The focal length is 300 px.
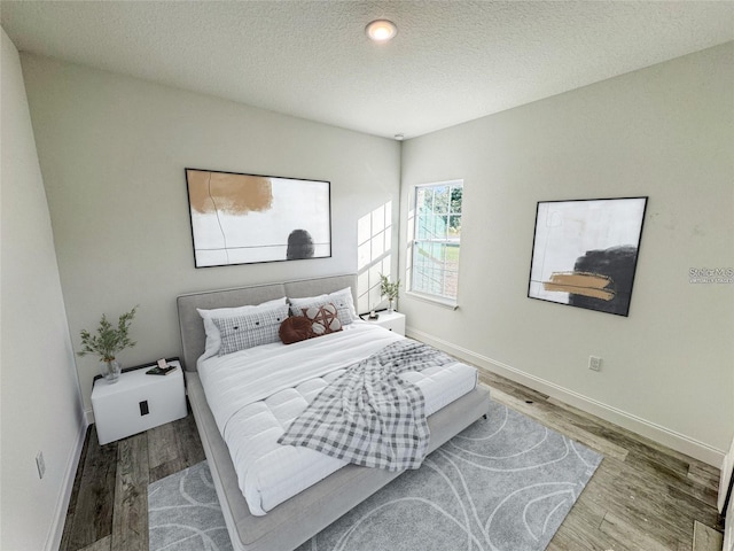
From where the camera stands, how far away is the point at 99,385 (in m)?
2.28

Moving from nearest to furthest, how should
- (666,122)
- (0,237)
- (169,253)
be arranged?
(0,237), (666,122), (169,253)

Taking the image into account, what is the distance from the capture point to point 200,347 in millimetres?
2705

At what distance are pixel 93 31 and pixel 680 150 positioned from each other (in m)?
3.83

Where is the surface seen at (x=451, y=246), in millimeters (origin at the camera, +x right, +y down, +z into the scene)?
(1058, -367, 3770)

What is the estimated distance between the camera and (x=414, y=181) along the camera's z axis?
4004 millimetres

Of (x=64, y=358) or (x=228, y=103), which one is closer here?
(x=64, y=358)

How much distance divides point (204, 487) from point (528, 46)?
3.45 metres

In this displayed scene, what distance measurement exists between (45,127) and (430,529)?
3574 millimetres

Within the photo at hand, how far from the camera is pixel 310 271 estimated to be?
3.53 meters

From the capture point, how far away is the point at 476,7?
5.15 feet

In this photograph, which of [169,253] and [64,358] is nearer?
[64,358]

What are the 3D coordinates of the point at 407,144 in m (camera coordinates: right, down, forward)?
(0.55, -1.76, 4.03)

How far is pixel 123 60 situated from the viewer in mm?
2088

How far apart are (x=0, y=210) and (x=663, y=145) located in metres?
4.00

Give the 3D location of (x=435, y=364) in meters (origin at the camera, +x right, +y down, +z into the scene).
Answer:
(0.55, 0.71, 2.40)

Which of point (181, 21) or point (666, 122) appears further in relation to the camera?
point (666, 122)

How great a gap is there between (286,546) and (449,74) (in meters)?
3.06

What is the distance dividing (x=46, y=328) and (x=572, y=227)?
12.9 feet

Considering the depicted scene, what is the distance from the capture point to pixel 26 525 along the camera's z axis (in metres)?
1.30

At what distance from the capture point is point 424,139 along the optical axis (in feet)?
12.4

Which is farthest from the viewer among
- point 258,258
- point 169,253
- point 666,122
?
point 258,258

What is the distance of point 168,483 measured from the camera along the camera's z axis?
191 centimetres
